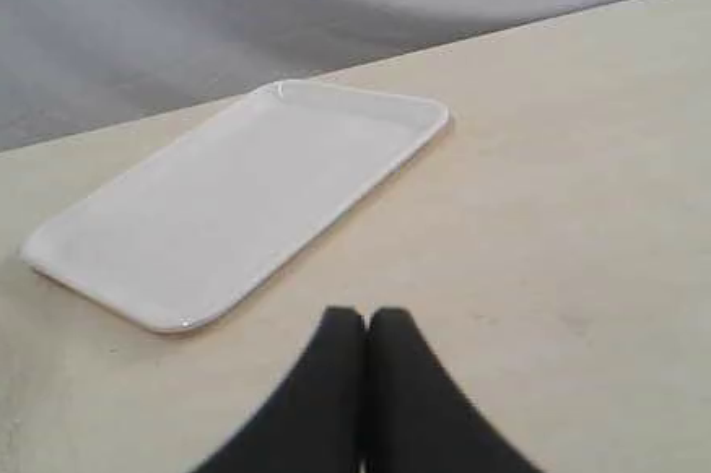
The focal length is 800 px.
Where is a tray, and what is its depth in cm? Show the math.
Position in the image: (236, 200)
Edge pixels: (88, 298), (402, 95)
Size in the image = sqrt((402 - 88)^2 + (298 - 95)^2) = 374 px
Real size ≈ 26.0 cm
Depth = focal length * real size / size in the image = 800 * 26.0 / 374 = 55.6 cm
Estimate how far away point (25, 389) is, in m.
0.423
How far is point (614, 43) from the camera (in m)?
0.603
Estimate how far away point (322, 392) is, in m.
0.089
